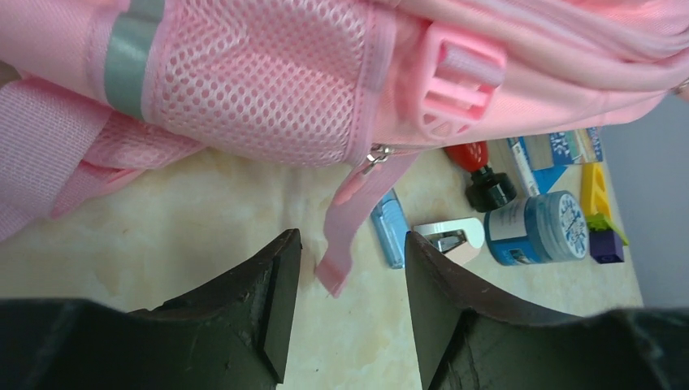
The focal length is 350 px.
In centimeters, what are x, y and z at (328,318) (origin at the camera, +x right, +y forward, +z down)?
(-1.3, 21.6, 7.6)

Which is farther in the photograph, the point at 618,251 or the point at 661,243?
the point at 661,243

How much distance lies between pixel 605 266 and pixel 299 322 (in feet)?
1.81

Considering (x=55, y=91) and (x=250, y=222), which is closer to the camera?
(x=55, y=91)

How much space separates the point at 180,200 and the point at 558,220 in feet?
0.95

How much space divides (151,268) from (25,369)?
0.15 metres

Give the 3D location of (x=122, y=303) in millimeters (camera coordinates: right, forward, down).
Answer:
(-100, 153, 48)

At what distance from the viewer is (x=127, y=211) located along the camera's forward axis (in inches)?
6.37

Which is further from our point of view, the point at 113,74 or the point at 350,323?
the point at 350,323

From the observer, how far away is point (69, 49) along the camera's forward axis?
0.307 feet

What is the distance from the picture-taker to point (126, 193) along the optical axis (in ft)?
0.54

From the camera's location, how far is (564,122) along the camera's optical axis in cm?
14.3

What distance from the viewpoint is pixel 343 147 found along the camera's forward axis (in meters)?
0.12

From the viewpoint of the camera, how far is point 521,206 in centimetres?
32.7

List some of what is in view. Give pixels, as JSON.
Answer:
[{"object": "mesh side pocket", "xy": [268, 81]}]

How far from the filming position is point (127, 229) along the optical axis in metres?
0.16

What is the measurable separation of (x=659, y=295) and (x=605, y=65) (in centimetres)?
76.0

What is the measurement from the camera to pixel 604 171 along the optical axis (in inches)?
25.73
